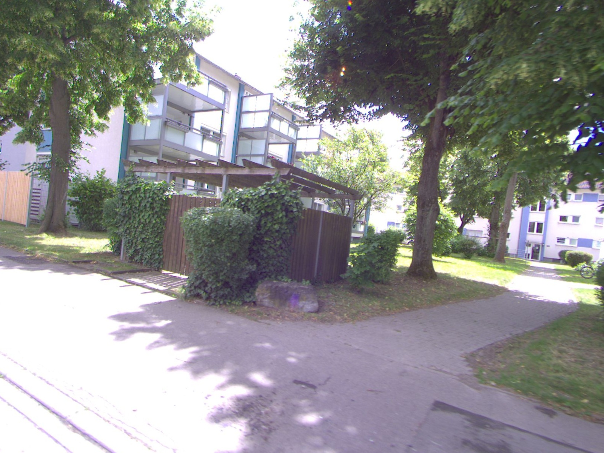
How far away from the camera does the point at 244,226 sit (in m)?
5.85

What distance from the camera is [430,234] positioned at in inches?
428

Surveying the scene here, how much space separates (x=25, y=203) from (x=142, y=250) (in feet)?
28.4

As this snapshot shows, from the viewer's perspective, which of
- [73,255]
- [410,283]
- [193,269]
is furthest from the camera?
[410,283]

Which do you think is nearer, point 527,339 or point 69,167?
point 527,339

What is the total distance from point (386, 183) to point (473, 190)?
13.6 metres

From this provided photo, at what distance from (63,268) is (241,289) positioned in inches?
158

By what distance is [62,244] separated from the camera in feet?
34.6

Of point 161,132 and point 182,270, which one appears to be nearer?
point 182,270

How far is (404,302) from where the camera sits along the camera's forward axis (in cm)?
765

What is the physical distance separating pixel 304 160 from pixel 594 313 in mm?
18733

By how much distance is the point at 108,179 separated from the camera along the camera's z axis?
57.7ft

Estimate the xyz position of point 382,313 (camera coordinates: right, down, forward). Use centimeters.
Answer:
(144, 151, 667)

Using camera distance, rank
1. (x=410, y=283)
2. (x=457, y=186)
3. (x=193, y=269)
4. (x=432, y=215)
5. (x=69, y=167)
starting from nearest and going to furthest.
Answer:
(x=193, y=269) → (x=410, y=283) → (x=432, y=215) → (x=69, y=167) → (x=457, y=186)

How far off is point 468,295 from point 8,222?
16.3 meters

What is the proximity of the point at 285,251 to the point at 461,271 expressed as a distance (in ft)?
35.8

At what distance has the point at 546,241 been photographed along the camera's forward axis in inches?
1857

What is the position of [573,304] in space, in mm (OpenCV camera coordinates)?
(7441, 2053, 10279)

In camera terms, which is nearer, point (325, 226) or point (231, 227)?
point (231, 227)

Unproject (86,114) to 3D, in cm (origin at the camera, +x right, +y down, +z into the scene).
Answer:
(-819, -407, 1410)

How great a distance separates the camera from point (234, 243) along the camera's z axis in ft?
19.1

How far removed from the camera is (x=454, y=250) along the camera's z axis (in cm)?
2955

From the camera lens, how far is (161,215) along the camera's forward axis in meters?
8.18
